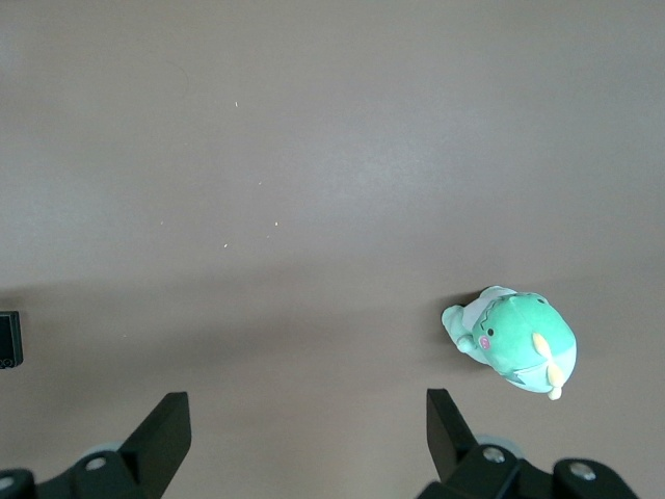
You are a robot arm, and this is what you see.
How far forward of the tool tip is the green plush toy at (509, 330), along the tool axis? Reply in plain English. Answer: Ignoring sideways offset, the green plush toy at (509, 330) is ahead of the fingertips along the tool axis by 26.2 cm.
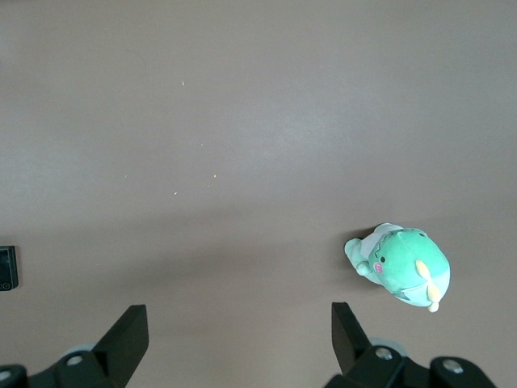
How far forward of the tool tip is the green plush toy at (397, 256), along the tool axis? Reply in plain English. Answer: Ignoring sideways offset, the green plush toy at (397, 256) is ahead of the fingertips along the tool axis by 26.0 cm.
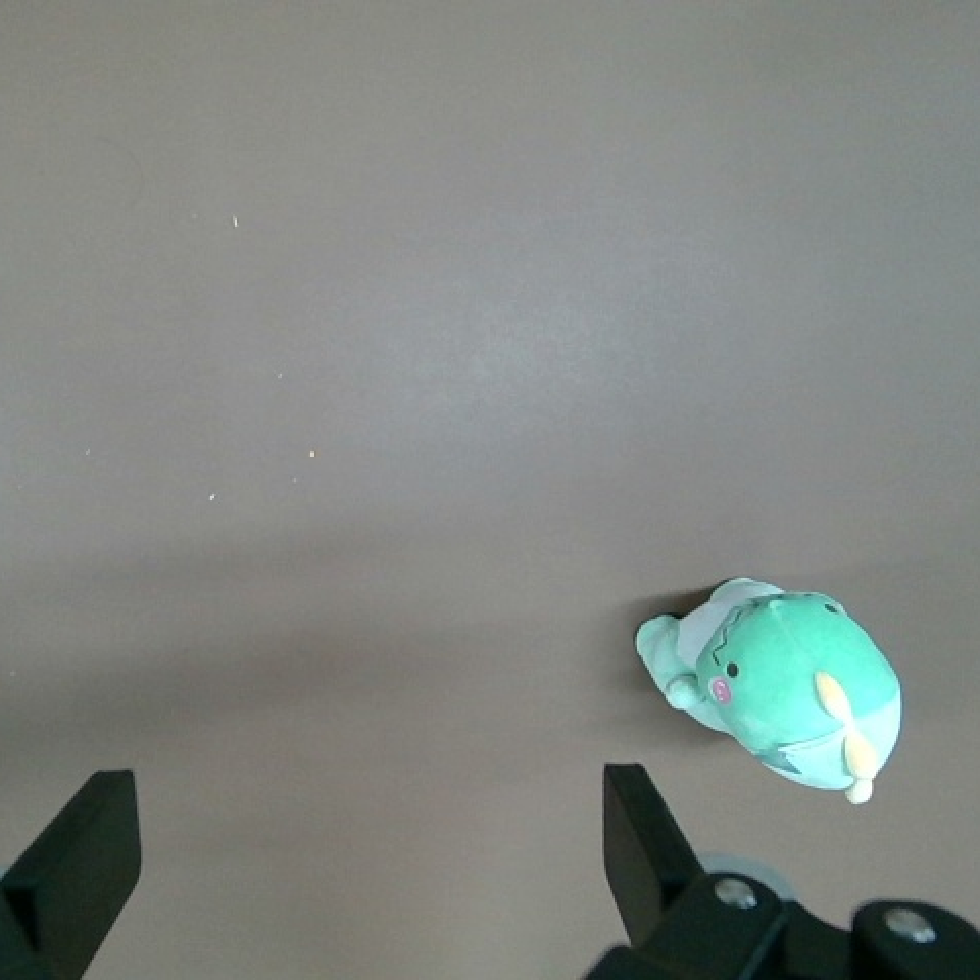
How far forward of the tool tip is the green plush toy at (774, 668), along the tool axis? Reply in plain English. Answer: Ignoring sideways offset, the green plush toy at (774, 668) is ahead of the fingertips along the tool axis by 25.9 cm.
